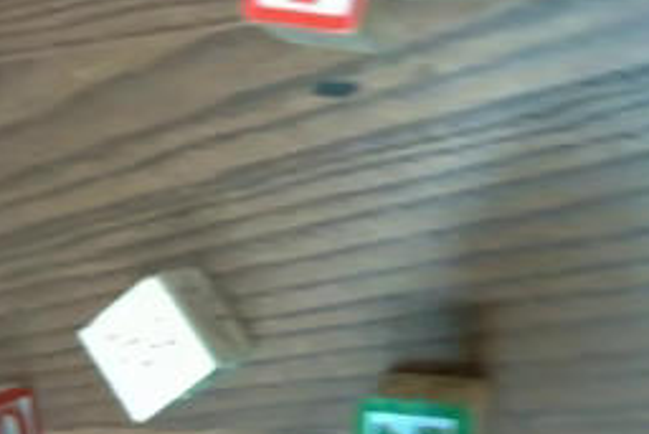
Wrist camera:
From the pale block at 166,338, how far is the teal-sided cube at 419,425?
7.2 centimeters.
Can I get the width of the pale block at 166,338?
3.9 centimeters.
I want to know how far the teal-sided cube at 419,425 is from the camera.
20.4 centimeters.
